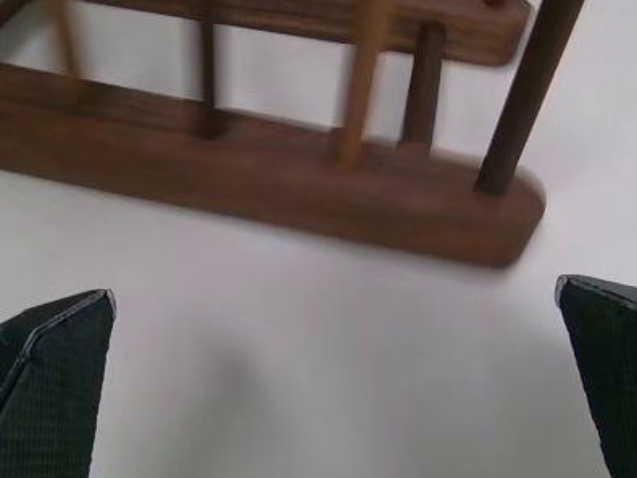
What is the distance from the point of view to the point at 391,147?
0.17 m

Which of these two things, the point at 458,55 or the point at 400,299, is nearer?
the point at 400,299

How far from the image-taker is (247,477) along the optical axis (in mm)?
131

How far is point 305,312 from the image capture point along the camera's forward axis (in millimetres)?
161

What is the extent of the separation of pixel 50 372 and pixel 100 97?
12.3 centimetres

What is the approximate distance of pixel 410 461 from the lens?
0.13m

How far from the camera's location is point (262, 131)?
0.570ft

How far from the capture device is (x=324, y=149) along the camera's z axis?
17.1 cm

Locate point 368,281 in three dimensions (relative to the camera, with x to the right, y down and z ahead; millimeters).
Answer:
(13, 11, 168)

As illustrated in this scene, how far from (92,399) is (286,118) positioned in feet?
0.47

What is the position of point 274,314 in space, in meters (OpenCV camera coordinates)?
(-0.011, 0.019, 0.160)

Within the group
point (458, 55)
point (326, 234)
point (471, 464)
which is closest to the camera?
point (471, 464)

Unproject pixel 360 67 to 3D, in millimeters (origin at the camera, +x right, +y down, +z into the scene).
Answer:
(9, -39, 147)

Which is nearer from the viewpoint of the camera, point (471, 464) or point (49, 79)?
point (471, 464)

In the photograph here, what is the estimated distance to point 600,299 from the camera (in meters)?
0.09

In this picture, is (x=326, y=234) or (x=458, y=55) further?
(x=458, y=55)

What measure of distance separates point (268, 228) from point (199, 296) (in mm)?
30

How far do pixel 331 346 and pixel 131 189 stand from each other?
7.4cm

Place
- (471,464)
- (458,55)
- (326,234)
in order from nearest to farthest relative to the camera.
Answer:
(471,464), (326,234), (458,55)

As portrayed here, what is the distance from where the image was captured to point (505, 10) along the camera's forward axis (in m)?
0.23

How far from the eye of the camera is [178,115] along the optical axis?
6.95 inches

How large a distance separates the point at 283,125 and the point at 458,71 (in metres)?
0.09

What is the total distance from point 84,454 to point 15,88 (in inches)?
5.20
